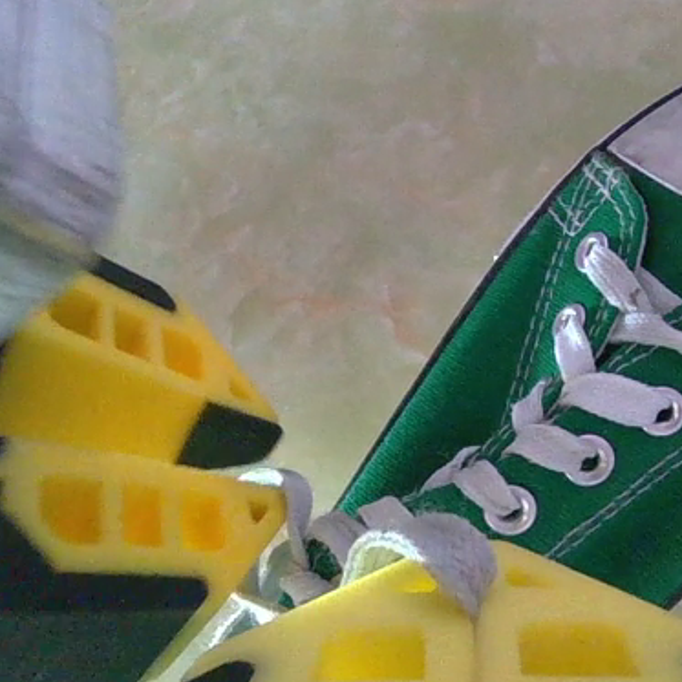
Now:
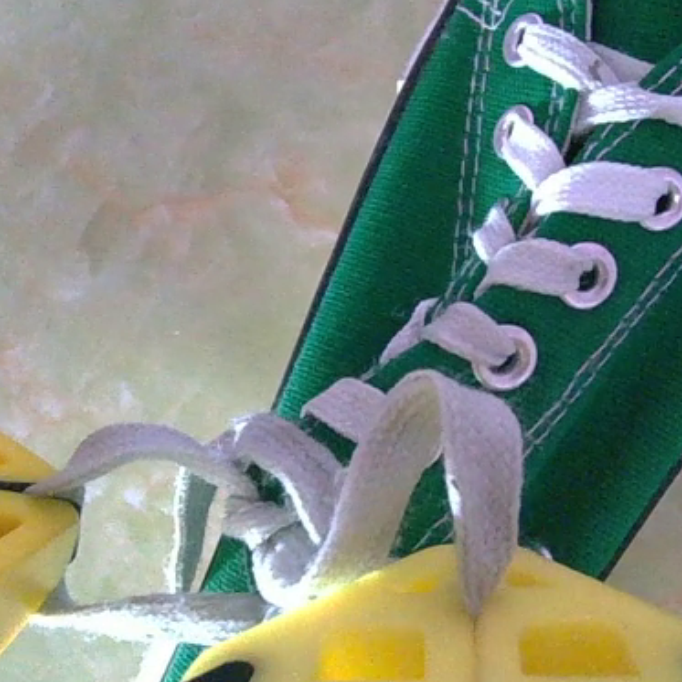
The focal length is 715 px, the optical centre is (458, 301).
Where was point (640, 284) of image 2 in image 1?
[634, 475]
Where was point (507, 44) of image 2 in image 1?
[579, 251]
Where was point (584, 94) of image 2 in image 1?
[622, 313]
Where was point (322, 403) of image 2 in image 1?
[371, 511]
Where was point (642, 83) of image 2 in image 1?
[666, 316]
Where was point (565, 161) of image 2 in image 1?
[596, 364]
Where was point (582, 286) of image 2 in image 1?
[583, 468]
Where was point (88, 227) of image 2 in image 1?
[239, 305]
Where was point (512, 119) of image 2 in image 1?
[569, 314]
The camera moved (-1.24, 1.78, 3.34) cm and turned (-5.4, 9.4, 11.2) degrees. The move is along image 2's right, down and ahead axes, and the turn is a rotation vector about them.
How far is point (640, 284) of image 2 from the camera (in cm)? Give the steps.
Match in image 1: (634, 475)
Lens distortion: small
With the camera's turn undone = (634, 475) rotated by (5.4, -9.4, -11.2) degrees = (535, 377)
Shift in x = 535 - 640 = -105 px
Pixels from centre = 535 - 458 = 77 px
Depth = (focal length · move right - pixels from centre · move ahead) / shift = (715 · (-1.24) - 77 · 3.34) / (-105) = (-886.6 - 257.18) / (-105) = -1143.78 / (-105) = 10.9 cm
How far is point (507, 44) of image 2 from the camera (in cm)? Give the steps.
Match in image 1: (579, 251)
Lens distortion: small
With the camera's turn undone = (579, 251) rotated by (5.4, -9.4, -11.2) degrees = (443, 173)
Shift in y = 173 - 44 = 129 px
Pixels from centre = 173 - 301 = -128 px
Depth = (focal length · move down - pixels from centre · move ahead) / shift = (715 · 1.78 - (-128) · 3.34) / 129 = (1272.7 - (-427.52)) / 129 = 1700.22 / 129 = 13.2 cm
